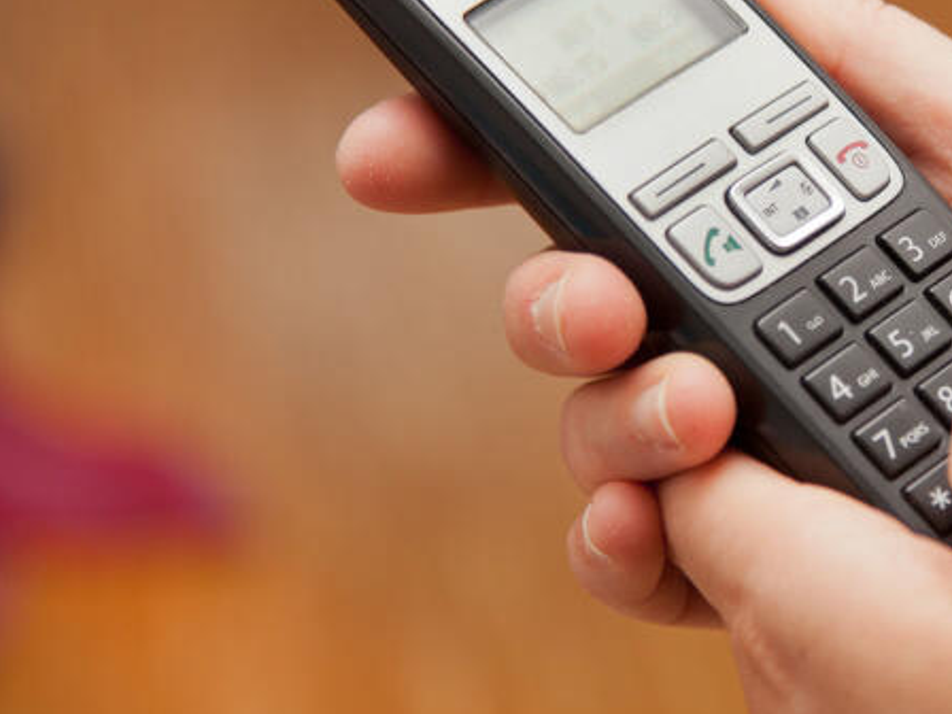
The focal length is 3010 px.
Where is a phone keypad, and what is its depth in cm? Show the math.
Location: (906, 353)
Endpoints: (893, 226), (944, 540)
Span in the image = sqrt((944 - 893)^2 + (540 - 226)^2) = 318 px
Real span ≈ 4.1 cm
Distance = focal length * real span / span in the image = 3010 * 4.1 / 318 = 38.8 cm
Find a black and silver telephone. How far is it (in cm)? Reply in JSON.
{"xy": [676, 139], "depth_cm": 39.2}
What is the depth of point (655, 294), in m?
0.382
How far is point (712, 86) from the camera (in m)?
0.399
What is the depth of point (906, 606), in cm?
33.7
